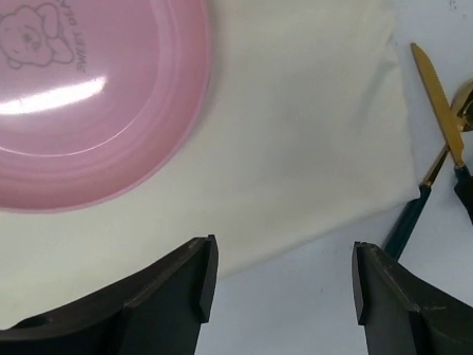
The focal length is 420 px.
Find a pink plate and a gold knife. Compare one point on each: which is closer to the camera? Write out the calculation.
Pink plate: pixel (86, 38), depth ≈ 24.7 cm
Gold knife: pixel (427, 70), depth ≈ 33.2 cm
Compare the depths: 24.7 < 33.2
Closer: pink plate
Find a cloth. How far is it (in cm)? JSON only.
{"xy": [297, 151], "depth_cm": 31.5}
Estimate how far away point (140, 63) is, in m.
0.260
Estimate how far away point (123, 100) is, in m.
0.263
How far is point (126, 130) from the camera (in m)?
0.269
